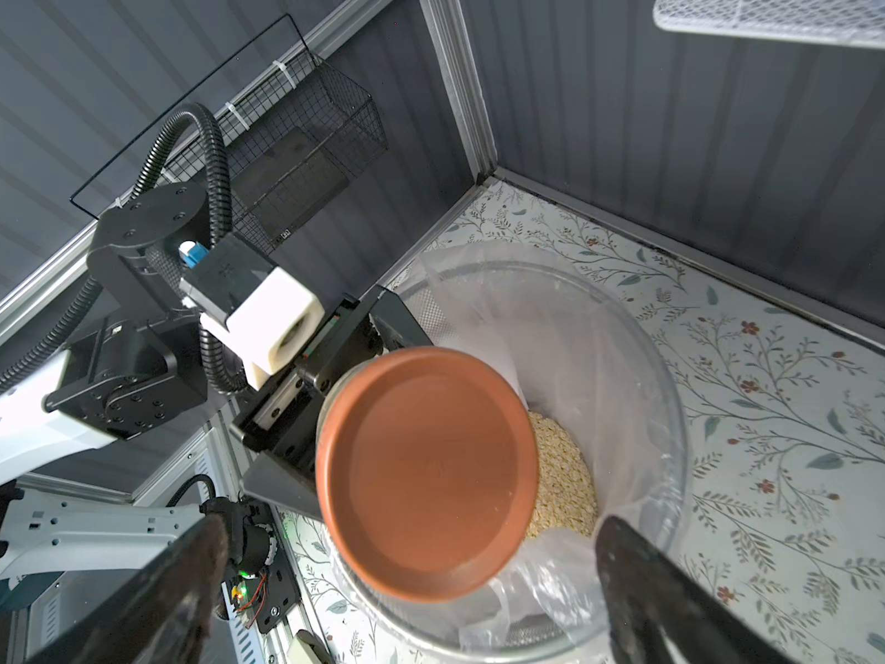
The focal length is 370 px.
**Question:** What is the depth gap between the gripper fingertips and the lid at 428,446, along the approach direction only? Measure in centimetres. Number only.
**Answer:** 3.6

